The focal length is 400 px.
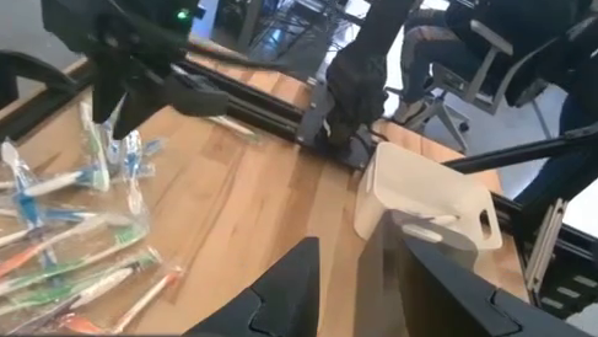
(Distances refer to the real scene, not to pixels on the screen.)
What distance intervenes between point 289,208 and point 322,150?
129mm

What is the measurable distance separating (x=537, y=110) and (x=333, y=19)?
2.096 metres

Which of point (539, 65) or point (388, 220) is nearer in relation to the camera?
point (388, 220)

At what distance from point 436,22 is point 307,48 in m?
0.835

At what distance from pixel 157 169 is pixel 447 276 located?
0.494m

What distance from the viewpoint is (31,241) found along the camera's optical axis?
398mm

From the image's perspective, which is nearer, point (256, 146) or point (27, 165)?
point (27, 165)

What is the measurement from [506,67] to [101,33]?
205.2cm

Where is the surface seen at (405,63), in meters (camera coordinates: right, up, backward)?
(0.615, 0.602, -2.253)

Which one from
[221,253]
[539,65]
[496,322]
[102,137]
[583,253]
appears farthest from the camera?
[539,65]

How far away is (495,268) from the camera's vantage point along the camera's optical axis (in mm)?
600

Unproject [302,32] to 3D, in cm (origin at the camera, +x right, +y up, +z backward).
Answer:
(3.0, 89.8, -265.9)

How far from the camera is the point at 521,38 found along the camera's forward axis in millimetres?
1819

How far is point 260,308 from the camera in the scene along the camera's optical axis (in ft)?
0.215

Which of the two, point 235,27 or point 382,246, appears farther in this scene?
point 235,27

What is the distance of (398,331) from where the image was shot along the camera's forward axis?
0.455 meters

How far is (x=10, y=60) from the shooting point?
52.5 centimetres

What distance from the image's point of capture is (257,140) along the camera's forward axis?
2.062ft

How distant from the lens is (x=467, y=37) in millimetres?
1957

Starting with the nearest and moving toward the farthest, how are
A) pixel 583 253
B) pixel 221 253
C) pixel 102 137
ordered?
pixel 221 253 → pixel 102 137 → pixel 583 253

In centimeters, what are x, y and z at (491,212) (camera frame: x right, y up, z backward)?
(29.3, -6.6, -58.0)

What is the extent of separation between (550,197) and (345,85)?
1.257 feet

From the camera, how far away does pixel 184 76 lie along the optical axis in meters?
0.341
